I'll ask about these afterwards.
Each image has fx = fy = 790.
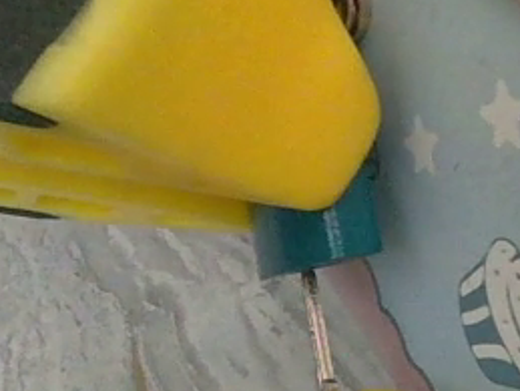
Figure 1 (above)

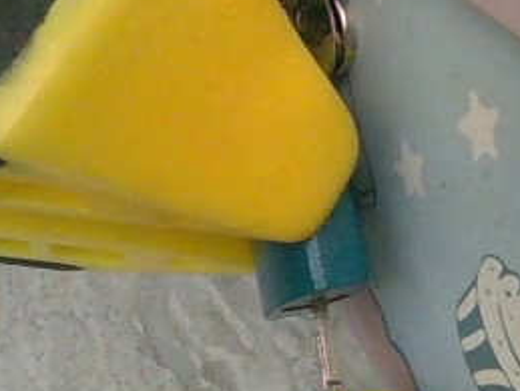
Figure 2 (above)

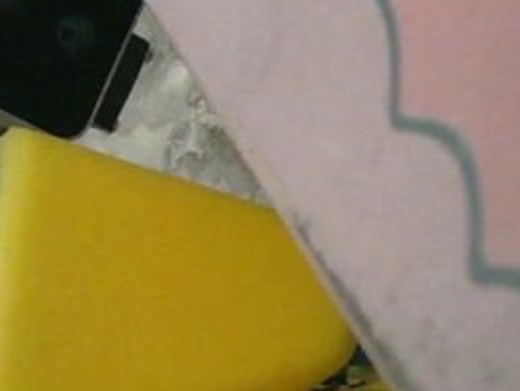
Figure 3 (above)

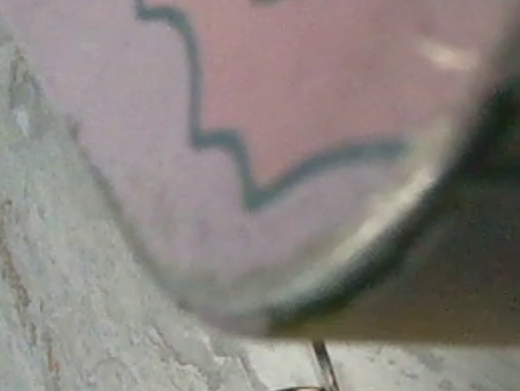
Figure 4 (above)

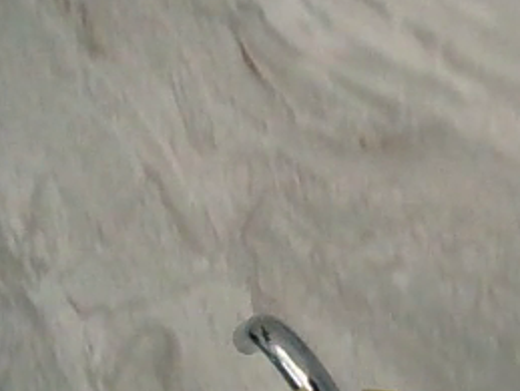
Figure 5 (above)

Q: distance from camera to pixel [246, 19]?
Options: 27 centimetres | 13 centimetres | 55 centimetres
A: 27 centimetres
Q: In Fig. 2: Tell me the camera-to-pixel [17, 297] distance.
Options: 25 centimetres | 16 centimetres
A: 25 centimetres
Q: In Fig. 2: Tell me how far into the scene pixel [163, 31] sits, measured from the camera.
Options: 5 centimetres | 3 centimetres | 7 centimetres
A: 7 centimetres
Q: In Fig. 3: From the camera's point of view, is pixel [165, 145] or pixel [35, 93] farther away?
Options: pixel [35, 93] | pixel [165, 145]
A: pixel [165, 145]
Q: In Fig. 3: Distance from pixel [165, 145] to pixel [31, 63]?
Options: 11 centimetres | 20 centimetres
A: 20 centimetres
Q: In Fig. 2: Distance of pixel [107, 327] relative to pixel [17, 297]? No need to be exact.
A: 4 centimetres
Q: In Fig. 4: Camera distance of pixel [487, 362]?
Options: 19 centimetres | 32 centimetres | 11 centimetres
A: 11 centimetres
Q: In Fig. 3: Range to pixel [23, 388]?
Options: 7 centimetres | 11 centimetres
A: 7 centimetres
